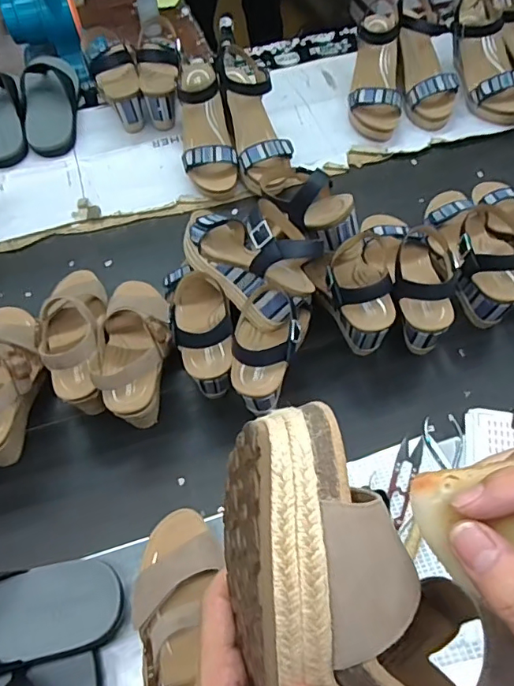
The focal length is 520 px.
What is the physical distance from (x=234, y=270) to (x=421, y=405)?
0.301 metres

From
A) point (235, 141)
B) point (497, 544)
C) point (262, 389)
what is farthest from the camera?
point (235, 141)

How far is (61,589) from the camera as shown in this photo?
507mm

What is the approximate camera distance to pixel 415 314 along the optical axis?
0.656 meters

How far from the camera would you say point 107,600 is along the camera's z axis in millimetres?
503

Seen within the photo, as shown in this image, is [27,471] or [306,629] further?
[27,471]

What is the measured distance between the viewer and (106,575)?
0.515 meters

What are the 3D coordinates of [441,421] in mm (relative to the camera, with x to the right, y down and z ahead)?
(229, 97, 643)

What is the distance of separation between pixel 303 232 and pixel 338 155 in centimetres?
36.4

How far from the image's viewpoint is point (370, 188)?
935 mm

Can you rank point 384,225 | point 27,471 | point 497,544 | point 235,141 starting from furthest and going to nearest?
1. point 235,141
2. point 384,225
3. point 27,471
4. point 497,544

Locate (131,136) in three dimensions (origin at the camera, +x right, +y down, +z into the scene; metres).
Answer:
(-0.240, -0.393, 0.986)

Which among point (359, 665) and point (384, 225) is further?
point (384, 225)

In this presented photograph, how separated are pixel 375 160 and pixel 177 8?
830mm

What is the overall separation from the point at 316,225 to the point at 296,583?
1.727 feet

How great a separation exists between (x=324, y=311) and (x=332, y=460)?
0.565m

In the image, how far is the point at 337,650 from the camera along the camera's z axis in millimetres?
191

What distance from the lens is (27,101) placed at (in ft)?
3.278

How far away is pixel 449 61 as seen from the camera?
1.037m

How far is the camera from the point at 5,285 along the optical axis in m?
0.821

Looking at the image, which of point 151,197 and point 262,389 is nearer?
point 262,389

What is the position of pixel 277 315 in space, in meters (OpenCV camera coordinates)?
(0.027, -0.036, 0.672)

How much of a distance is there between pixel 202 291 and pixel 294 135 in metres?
0.405
